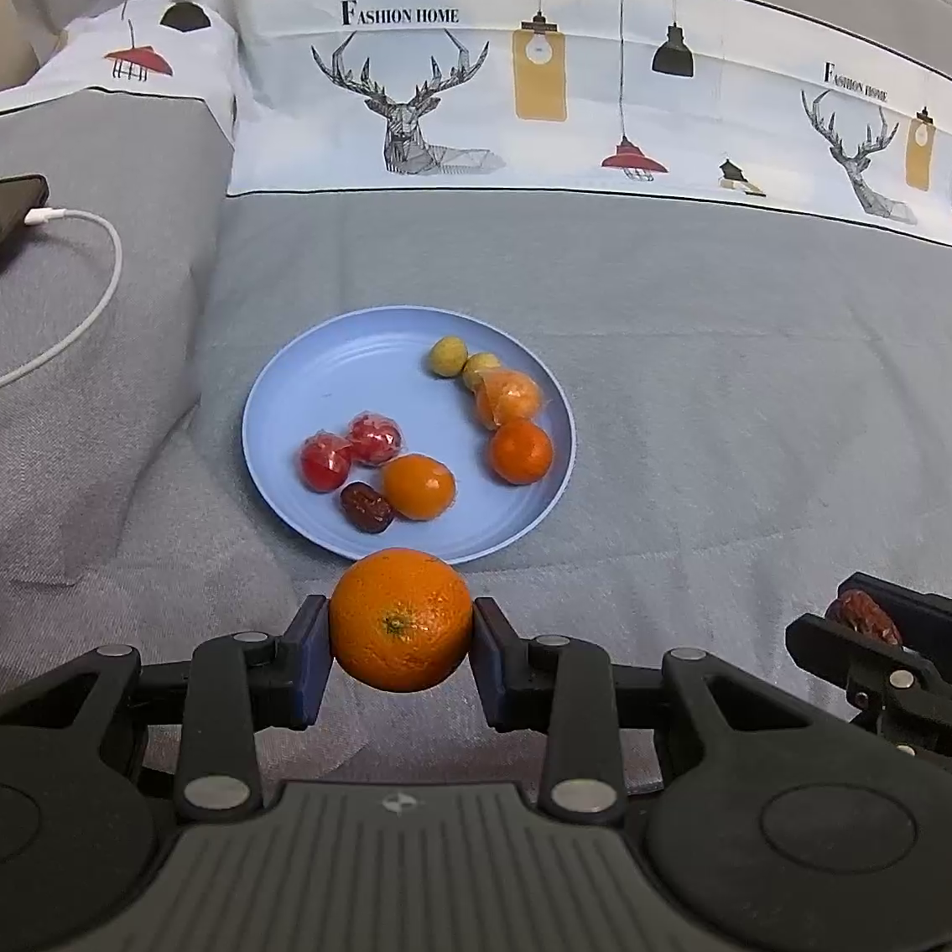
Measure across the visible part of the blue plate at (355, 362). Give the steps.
Real span ≈ 20.1 cm
Edge pixels: (242, 425), (575, 442)
Apparent span = √((575 − 242)² + (442 − 425)²) = 333 px
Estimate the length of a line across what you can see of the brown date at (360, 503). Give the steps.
Real span ≈ 3.3 cm
Edge pixels: (344, 487), (386, 528)
Apparent span = √((386 − 344)² + (528 − 487)²) = 59 px
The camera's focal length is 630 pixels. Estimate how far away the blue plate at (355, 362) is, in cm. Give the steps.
Depth = focal length × real span ÷ apparent span = 630 × 20.1 ÷ 333 = 38.0 cm
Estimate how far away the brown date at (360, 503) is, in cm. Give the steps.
Depth = focal length × real span ÷ apparent span = 630 × 3.3 ÷ 59 = 35.2 cm
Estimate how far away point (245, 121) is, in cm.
59.1
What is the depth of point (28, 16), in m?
0.534
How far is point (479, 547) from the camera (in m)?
0.340
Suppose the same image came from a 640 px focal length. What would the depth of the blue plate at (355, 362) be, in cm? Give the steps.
Depth = focal length × real span ÷ apparent span = 640 × 20.1 ÷ 333 = 38.6 cm
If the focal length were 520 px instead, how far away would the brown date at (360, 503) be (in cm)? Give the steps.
Depth = focal length × real span ÷ apparent span = 520 × 3.3 ÷ 59 = 29.1 cm
